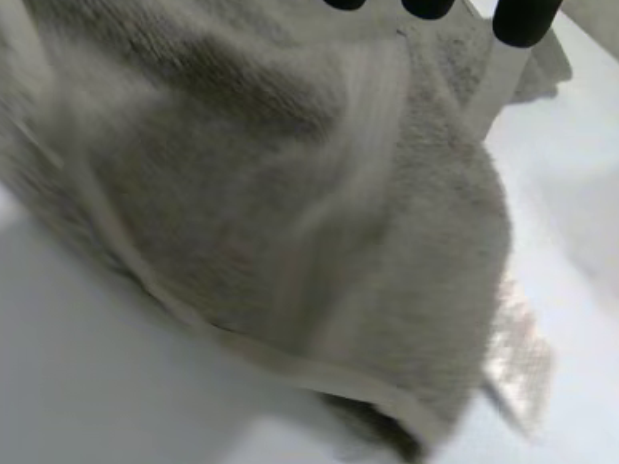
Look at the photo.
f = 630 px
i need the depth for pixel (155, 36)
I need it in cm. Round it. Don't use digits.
twenty centimetres
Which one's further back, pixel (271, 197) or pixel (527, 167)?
pixel (527, 167)
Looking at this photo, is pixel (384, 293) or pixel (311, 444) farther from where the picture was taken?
pixel (384, 293)
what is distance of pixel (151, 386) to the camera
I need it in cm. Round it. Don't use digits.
fifteen centimetres
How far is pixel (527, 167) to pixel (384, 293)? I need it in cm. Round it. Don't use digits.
seventeen centimetres
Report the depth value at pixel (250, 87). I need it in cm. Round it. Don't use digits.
twenty-one centimetres
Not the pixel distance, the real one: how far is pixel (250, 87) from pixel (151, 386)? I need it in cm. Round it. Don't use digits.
ten centimetres
